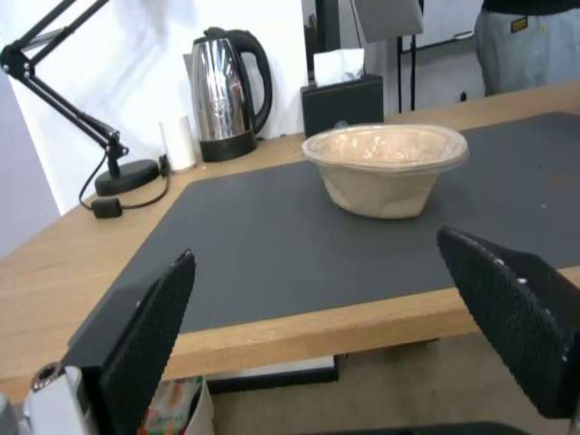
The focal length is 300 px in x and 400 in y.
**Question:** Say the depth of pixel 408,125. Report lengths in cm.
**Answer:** 38.9 cm

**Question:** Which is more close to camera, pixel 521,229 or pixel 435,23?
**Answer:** pixel 521,229

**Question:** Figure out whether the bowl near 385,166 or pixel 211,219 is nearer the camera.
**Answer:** the bowl near 385,166

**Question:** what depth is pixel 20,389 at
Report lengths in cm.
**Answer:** 23.6 cm

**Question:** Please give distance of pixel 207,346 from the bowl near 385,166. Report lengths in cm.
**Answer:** 20.2 cm

